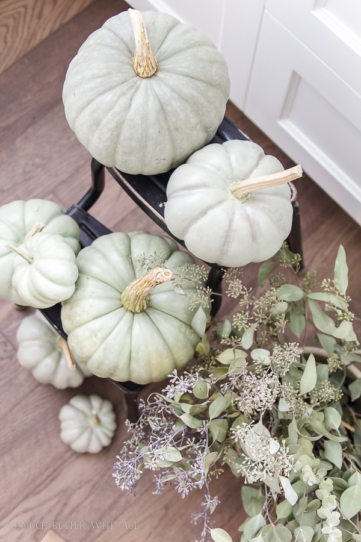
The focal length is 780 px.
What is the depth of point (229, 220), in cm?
118.1
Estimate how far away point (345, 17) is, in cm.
139.1
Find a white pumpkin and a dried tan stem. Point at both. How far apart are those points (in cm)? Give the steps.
White pumpkin: at (147, 99), depth: about 119.1 cm
Dried tan stem: at (265, 182), depth: about 113.2 cm
Gap in the image plane: about 21.9 cm
Depth gap = 119.1 - 113.2 = 5.9 cm
Distance = sqrt(gap in the image plane^2 + depth gap^2) = sqrt(21.9^2 + 5.9^2) = 22.7 cm
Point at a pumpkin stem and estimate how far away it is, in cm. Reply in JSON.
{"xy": [142, 47], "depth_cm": 116.1}
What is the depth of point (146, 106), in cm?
119.0
